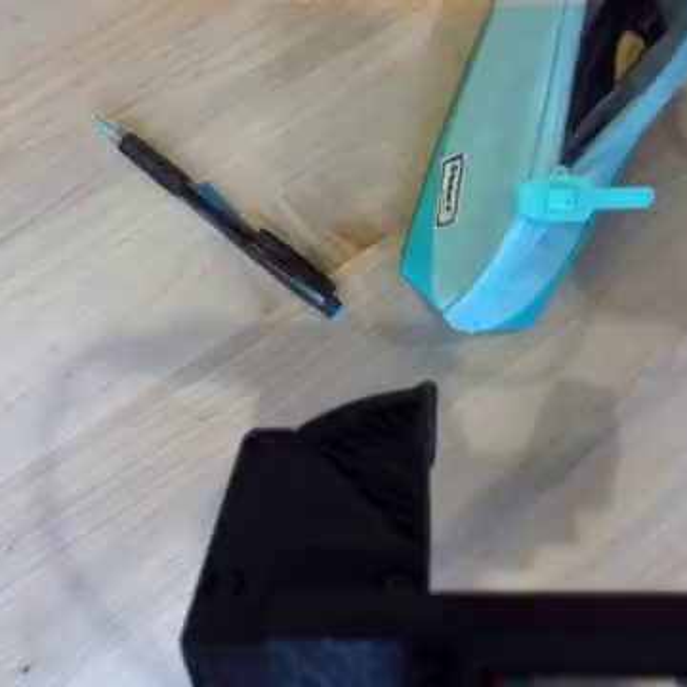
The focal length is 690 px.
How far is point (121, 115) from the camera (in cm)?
33.6
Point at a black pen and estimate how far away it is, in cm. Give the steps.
Pixel: (266, 249)
Opposite edges: (102, 118), (342, 310)
Span in the image = √((342 − 102)² + (310 − 118)²) = 307 px
Actual span ≈ 14.6 cm
Distance from the camera = focal length × actual span / span in the image = 690 × 14.6 / 307 = 32.8 cm
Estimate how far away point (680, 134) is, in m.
0.401
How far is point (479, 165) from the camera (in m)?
0.305
